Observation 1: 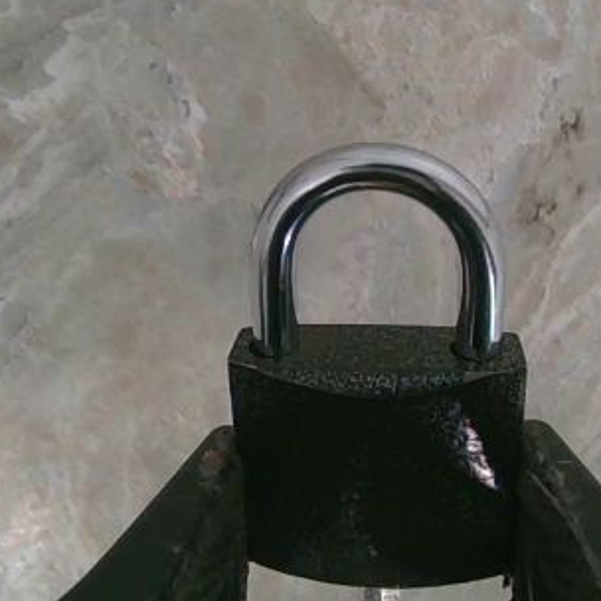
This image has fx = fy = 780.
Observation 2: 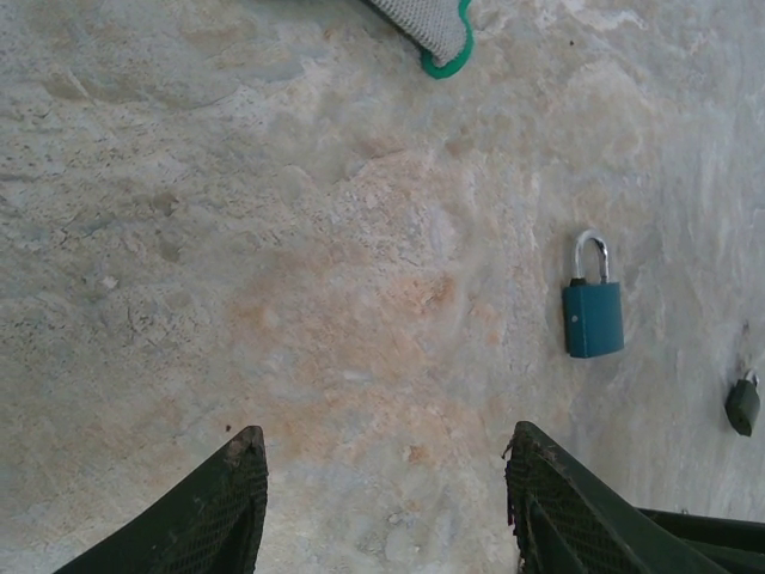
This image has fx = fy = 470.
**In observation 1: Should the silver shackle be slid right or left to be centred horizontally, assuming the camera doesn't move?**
Left.

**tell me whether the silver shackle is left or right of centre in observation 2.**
Right.

